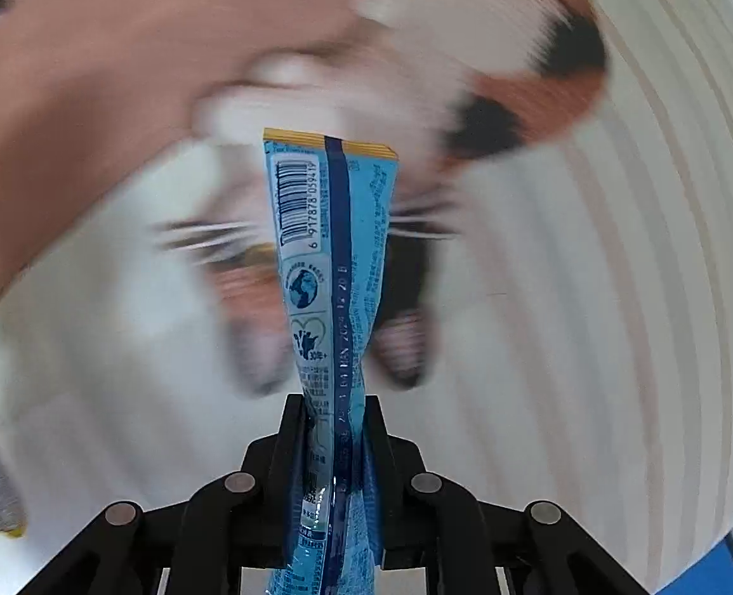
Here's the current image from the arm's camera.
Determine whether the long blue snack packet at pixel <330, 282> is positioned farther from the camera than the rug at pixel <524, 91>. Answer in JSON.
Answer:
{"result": false}
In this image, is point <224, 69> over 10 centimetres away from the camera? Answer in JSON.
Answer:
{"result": true}
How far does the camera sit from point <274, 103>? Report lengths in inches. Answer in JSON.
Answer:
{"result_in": 6.5}
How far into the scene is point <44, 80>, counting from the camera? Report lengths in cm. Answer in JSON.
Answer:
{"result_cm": 15.7}
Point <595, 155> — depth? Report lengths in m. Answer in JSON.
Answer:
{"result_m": 0.169}
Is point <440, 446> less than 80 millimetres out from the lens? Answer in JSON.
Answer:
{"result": false}
